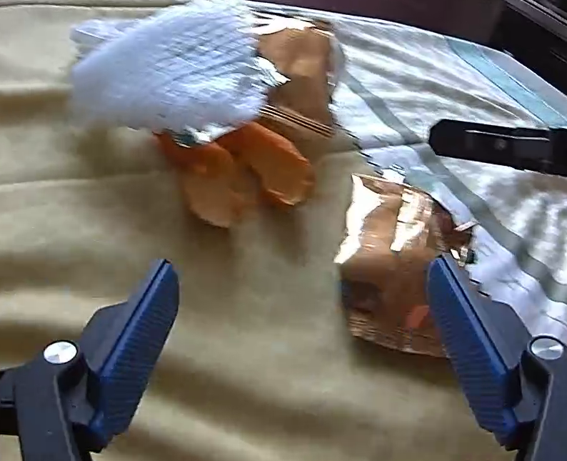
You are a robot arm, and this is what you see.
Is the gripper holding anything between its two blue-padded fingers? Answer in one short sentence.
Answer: No, the fingers are open and nothing is clearly gripped between them.
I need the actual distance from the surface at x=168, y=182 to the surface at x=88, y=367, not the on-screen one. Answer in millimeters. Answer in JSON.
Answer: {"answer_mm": 152}
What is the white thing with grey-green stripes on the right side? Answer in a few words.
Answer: A piece of cloth
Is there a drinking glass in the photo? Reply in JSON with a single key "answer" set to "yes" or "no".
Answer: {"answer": "no"}
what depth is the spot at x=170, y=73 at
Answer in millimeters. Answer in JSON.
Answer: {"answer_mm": 201}
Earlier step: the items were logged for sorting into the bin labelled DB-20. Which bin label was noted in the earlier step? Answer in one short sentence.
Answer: The bin label noted was DB-20.
